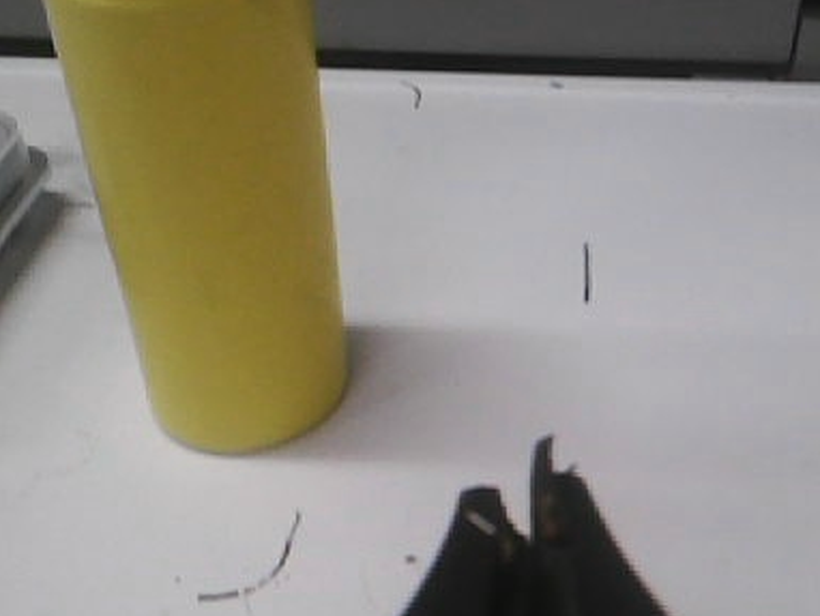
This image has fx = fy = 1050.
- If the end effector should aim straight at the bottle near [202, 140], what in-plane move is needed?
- Left: 7.9 centimeters; up: 1.1 centimeters.
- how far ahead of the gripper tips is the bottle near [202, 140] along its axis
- 15.6 centimeters.
